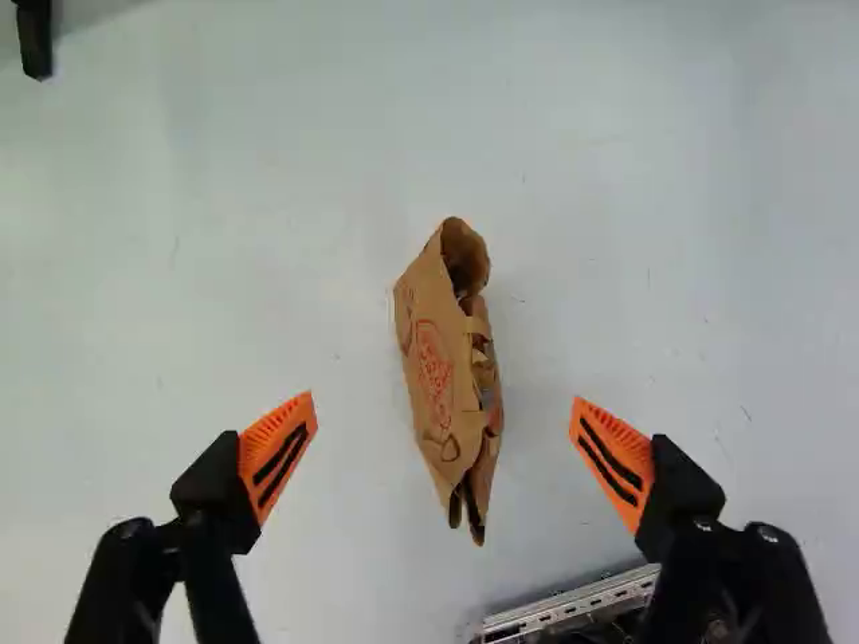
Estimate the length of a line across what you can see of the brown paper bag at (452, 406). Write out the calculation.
Physical size ≈ 34.4 cm
Edge pixels: (436, 229), (461, 506)
Size in pixels = √((461 - 436)² + (506 - 229)²) = 278 px
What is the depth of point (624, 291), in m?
0.658
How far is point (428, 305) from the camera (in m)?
0.469
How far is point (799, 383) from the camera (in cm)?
62.6
